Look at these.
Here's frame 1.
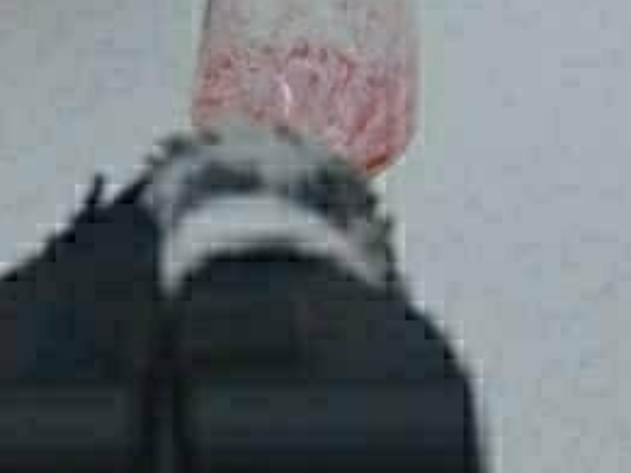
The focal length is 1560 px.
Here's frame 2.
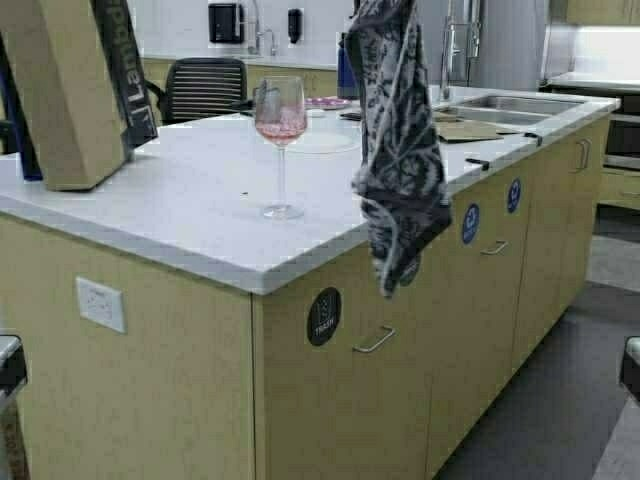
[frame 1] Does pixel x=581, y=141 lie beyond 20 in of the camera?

yes

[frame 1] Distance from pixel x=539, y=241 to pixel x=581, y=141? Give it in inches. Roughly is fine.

about 3 in

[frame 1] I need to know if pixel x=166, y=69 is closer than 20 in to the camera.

no

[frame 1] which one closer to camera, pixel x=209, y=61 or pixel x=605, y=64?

pixel x=209, y=61

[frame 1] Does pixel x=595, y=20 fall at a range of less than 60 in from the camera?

yes

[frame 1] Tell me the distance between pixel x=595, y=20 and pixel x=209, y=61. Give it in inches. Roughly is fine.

about 16 in

